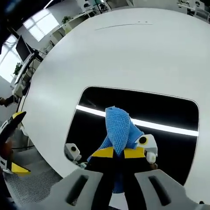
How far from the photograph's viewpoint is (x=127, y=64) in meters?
0.19

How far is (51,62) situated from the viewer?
40.3 cm

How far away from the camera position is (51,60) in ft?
1.41

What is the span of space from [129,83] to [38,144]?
30.6 cm

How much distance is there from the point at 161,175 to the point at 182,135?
90 millimetres

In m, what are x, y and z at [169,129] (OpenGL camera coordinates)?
(0.095, -0.036, -0.108)

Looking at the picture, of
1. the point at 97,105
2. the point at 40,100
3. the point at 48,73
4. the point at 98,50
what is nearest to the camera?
the point at 97,105

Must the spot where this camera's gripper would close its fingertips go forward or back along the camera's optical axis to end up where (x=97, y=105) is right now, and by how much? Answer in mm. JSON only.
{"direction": "forward", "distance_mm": 47}

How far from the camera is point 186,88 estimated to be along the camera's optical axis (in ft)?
0.39

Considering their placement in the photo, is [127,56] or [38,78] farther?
[38,78]

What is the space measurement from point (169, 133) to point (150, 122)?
34 mm

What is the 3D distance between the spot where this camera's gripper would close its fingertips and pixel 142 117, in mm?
52

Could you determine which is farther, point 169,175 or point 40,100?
point 40,100

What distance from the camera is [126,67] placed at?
0.18 m

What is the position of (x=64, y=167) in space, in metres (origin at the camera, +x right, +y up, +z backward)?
(-0.095, -0.137, -0.155)

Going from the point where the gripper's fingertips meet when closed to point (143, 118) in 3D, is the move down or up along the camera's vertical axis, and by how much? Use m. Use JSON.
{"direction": "up", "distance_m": 0.036}

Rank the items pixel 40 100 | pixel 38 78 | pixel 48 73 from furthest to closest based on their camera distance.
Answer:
pixel 38 78 → pixel 48 73 → pixel 40 100

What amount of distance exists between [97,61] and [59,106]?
0.15 metres

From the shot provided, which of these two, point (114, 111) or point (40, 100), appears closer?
point (114, 111)

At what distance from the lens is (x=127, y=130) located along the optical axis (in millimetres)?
94

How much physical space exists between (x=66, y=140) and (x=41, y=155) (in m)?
0.13

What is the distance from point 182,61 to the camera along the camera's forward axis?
0.446 feet

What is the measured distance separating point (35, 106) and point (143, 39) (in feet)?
1.46

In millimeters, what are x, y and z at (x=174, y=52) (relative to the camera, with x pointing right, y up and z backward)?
(168, 133, -152)

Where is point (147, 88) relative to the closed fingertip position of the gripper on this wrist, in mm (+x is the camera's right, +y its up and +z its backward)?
(52, 88, -24)

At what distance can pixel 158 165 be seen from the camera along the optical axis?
9.5cm

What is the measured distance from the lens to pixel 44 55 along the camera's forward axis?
3138 millimetres
